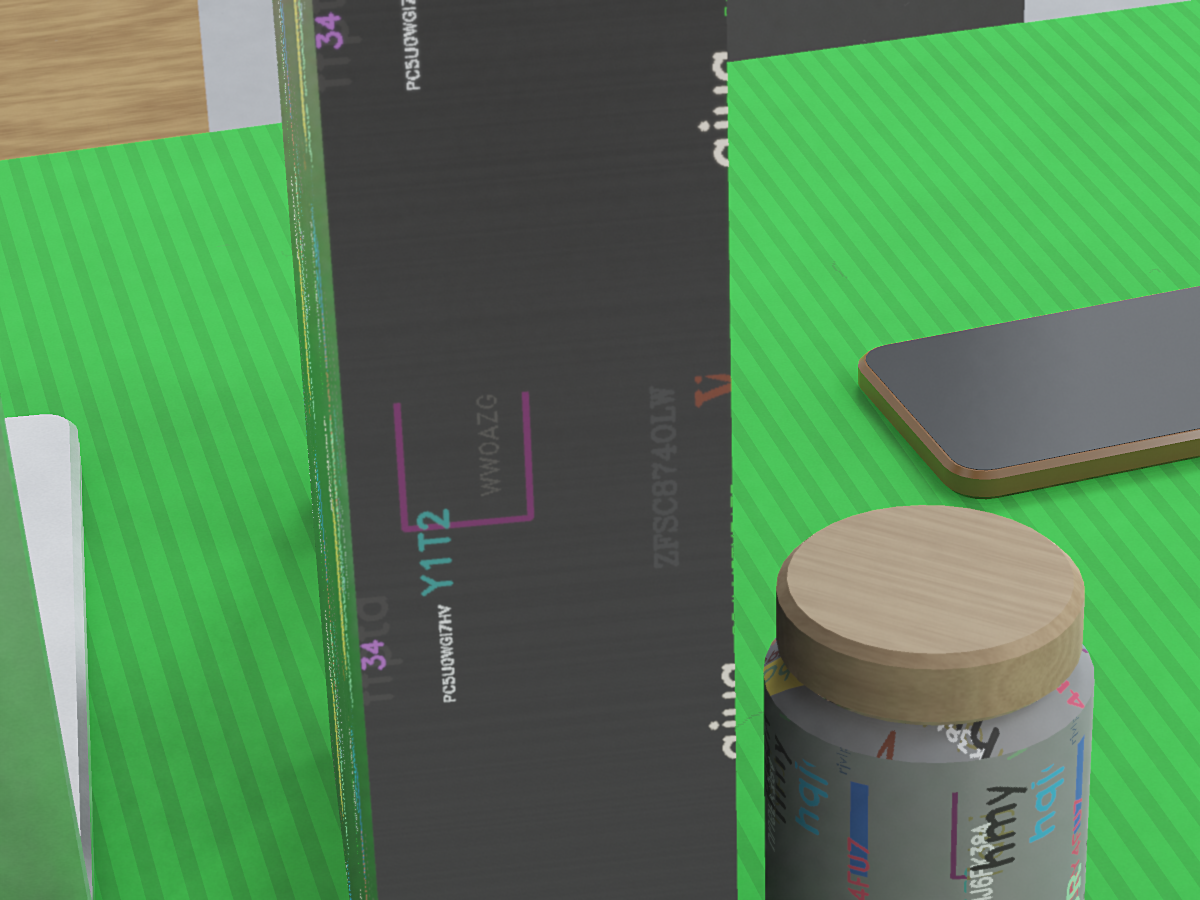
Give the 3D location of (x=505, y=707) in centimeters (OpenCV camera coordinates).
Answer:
(-1.4, 3.8, 52.6)

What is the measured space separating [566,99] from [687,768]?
11.1cm

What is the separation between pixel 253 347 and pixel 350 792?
1.097 ft

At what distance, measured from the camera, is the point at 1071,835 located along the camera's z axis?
0.652m

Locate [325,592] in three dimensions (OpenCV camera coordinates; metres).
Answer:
(-0.055, 0.028, 0.712)

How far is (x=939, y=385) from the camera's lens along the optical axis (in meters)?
0.924

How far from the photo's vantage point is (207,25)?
301.8 centimetres

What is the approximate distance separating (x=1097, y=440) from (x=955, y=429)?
0.117 feet

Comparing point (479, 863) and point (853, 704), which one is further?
point (853, 704)

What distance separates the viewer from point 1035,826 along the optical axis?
25.26 inches

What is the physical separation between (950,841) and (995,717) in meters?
0.024

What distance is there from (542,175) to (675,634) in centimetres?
7.7

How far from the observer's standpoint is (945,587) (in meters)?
0.641

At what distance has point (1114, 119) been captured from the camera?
1.087m

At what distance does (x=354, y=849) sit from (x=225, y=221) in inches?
16.13

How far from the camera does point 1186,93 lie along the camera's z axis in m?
1.102

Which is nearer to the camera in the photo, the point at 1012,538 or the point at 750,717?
the point at 1012,538

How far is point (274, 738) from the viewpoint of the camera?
80.4 centimetres

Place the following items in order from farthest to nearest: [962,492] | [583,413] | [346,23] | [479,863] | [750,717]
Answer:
[962,492], [750,717], [479,863], [583,413], [346,23]

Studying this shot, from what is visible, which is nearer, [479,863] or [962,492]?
[479,863]

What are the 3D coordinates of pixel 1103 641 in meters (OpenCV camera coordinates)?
(0.117, 0.045, 0.829)

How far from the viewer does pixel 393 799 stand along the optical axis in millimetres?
531

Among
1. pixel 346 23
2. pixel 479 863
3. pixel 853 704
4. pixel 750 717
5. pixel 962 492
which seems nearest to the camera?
pixel 346 23
